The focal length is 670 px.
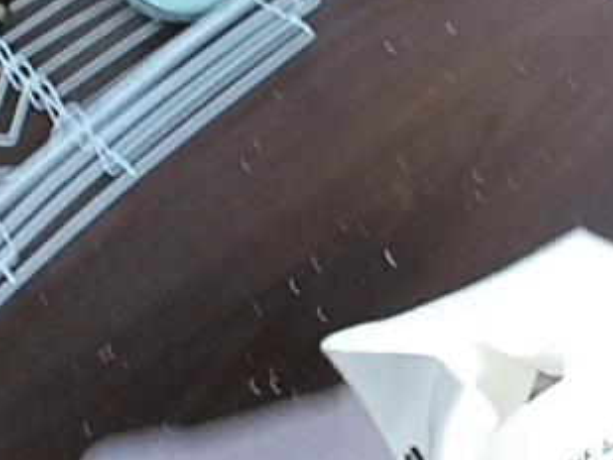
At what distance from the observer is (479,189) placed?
471 mm

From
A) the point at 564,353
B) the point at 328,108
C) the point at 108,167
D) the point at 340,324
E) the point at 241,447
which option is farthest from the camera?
the point at 328,108

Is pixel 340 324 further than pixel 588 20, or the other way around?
pixel 588 20

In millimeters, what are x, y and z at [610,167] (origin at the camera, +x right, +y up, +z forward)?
(237, 46, 483)

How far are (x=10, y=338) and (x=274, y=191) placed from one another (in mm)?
207

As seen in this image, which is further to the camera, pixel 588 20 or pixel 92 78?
pixel 588 20

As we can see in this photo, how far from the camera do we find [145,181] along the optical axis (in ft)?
1.537

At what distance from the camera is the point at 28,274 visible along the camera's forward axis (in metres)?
0.429

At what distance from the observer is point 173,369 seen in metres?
0.402

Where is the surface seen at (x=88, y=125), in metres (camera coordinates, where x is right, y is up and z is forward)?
(-0.166, 0.074, 0.483)

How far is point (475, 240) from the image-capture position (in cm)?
44.9

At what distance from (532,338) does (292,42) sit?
429 millimetres

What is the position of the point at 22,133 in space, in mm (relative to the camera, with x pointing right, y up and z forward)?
(-220, 67, 481)

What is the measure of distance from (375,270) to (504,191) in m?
0.117

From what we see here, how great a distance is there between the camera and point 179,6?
19.12 inches

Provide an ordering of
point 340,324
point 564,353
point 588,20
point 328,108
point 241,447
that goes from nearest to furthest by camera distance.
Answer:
point 564,353
point 241,447
point 340,324
point 328,108
point 588,20

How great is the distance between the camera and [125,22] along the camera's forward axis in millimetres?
537

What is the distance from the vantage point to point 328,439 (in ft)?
1.254

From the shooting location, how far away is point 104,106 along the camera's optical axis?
489mm

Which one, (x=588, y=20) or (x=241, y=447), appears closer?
(x=241, y=447)

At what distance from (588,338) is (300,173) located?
0.332 metres

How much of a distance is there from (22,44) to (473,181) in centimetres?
38.6

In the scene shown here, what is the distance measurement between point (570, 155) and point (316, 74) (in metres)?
0.211
